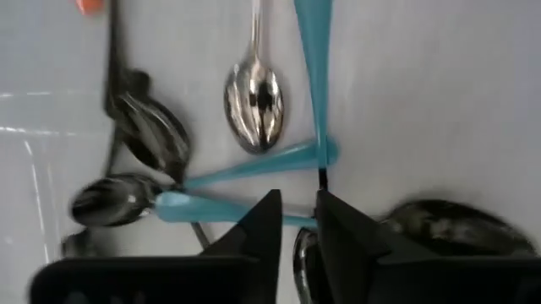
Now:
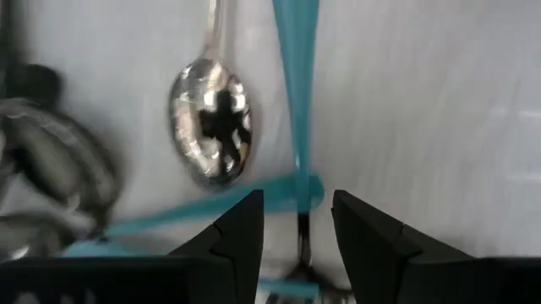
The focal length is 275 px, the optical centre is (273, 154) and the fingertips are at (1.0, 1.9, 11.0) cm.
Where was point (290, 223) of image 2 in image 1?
[313, 175]
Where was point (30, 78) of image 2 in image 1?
[132, 79]
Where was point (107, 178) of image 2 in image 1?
[185, 145]
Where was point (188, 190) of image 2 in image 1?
[239, 153]
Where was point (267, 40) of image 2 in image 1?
[293, 39]
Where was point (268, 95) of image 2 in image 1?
[295, 81]
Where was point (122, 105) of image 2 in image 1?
[191, 93]
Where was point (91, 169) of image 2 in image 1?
[174, 142]
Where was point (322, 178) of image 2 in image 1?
[339, 141]
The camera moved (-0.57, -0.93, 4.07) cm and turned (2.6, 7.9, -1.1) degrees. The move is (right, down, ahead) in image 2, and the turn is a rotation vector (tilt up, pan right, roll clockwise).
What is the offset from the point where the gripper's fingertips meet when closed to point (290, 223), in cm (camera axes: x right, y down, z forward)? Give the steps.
Same point in image 1: (313, 175)
Lens distortion: small
With the camera's turn undone = (313, 175) rotated by (-2.6, -7.9, 1.1) degrees = (274, 188)
Shift in y = 188 - 223 = -35 px
Pixels from centre = 188 - 154 = 34 px
Depth = (focal length * move down - pixels from centre * move ahead) / shift = (275 * (-0.93) - 34 * 4.07) / (-35) = (-255.75 - 138.38) / (-35) = -394.13 / (-35) = 11.3 cm
Right of the camera = (x - centre x) * depth / focal length = (290 - 273) * 11.3 / 275 = 0.7 cm
Down from the camera = (y - centre y) * depth / focal length = (223 - 154) * 11.3 / 275 = 2.8 cm
Offset = (right, down, depth) - fingertips = (0.7, 2.8, 11.3) - (1.0, 1.9, 11.0) = (-0.3, 0.9, 0.3) cm
Between the fingers? yes
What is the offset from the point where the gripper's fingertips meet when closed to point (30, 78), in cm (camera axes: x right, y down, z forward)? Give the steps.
Same point in image 1: (132, 79)
Lens distortion: small
With the camera's turn undone = (132, 79) rotated by (-2.6, -7.9, 1.1) degrees = (84, 83)
Shift in x = 84 - 30 = 54 px
Pixels from centre = 84 - 273 = -189 px
Depth = (focal length * move right - pixels from centre * move ahead) / shift = (275 * (-0.57) - (-189) * 4.07) / 54 = (-156.75 - (-769.23)) / 54 = 612.48 / 54 = 11.3 cm
Right of the camera = (x - centre x) * depth / focal length = (30 - 273) * 11.3 / 275 = -10.0 cm
Down from the camera = (y - centre y) * depth / focal length = (78 - 154) * 11.3 / 275 = -3.1 cm
Offset = (right, down, depth) - fingertips = (-10.0, -3.1, 11.3) - (1.0, 1.9, 11.0) = (-11.0, -5.0, 0.3) cm
Between the fingers? no
